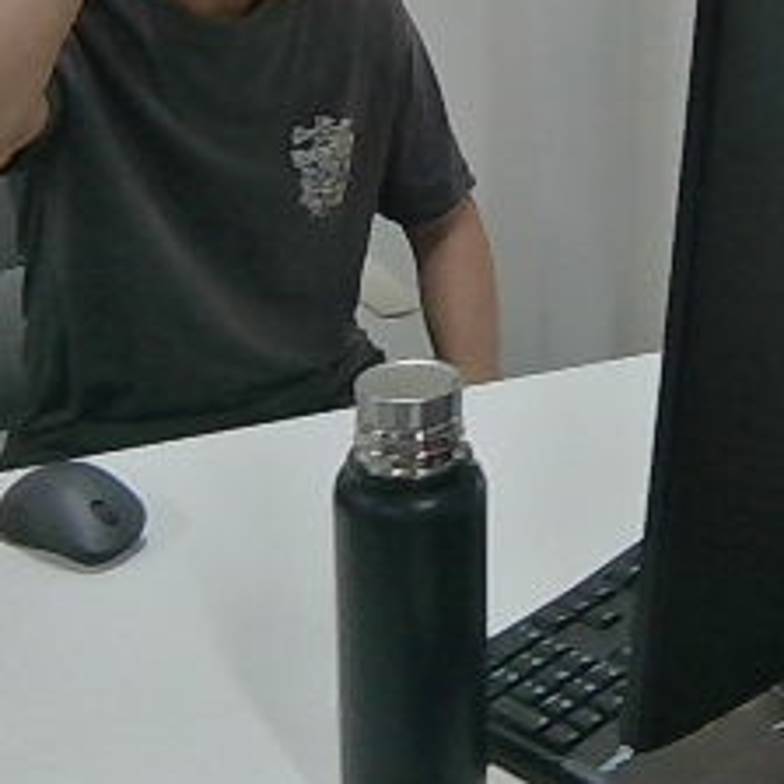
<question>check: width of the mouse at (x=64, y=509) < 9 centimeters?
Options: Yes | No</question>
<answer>Yes</answer>
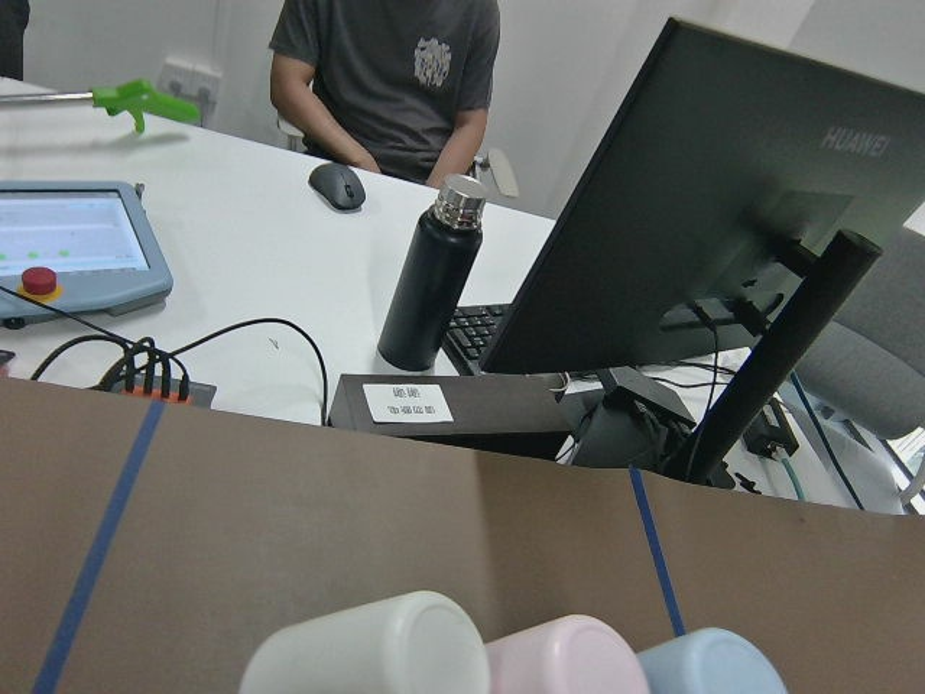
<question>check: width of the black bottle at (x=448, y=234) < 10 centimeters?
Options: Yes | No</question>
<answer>Yes</answer>
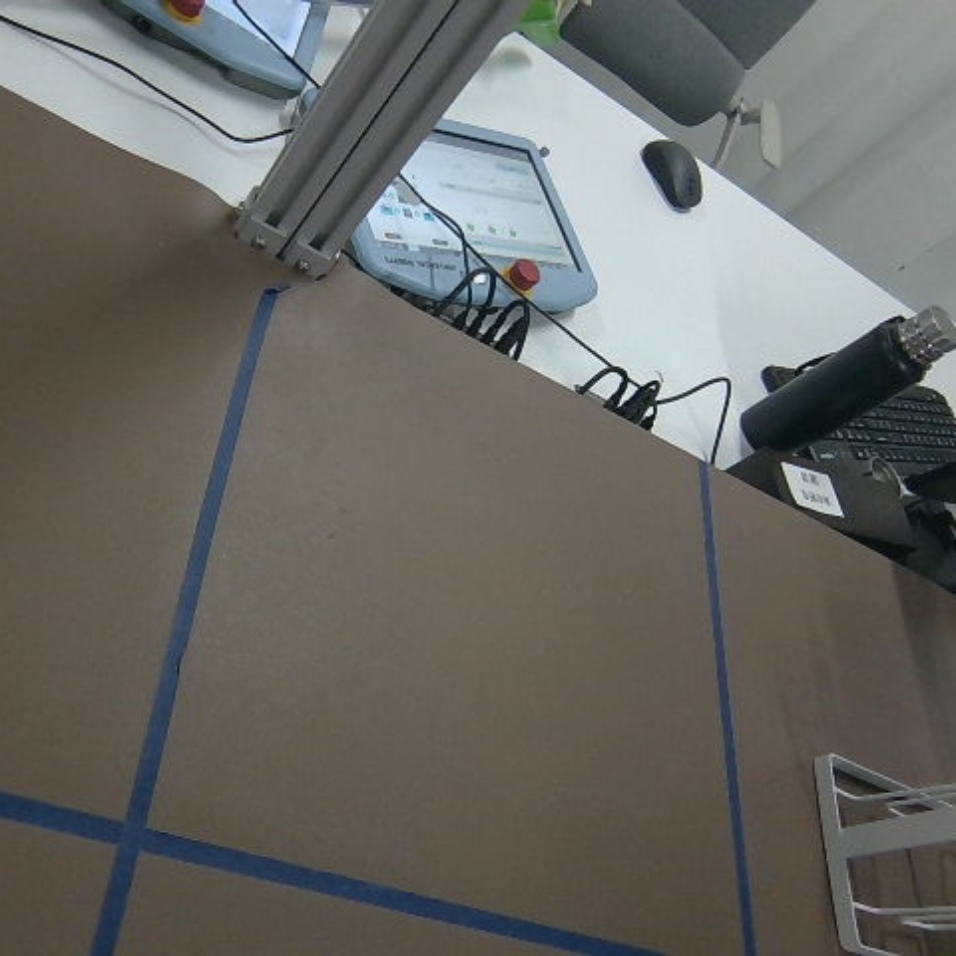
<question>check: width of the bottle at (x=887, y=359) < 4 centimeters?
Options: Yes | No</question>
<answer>No</answer>
